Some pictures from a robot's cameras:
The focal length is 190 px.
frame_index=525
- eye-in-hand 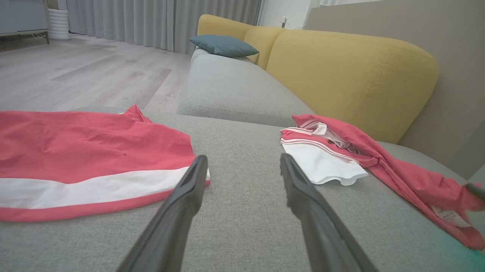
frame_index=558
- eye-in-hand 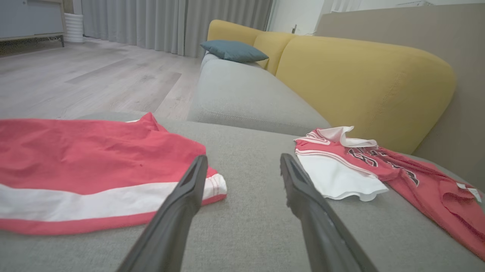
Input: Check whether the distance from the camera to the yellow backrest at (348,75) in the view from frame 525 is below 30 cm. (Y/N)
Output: N
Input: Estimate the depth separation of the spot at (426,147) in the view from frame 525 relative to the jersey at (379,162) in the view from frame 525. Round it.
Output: Close to 33 cm.
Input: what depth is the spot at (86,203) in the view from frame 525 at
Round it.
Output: About 19 cm from the camera.
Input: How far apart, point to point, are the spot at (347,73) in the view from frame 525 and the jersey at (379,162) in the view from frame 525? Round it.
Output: Roughly 48 cm in a straight line.
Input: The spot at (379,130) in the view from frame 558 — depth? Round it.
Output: It's about 66 cm away.
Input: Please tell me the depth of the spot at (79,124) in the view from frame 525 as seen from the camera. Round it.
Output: Close to 25 cm.
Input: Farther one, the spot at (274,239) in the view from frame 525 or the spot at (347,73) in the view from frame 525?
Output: The more distant is the spot at (347,73) in the view from frame 525.
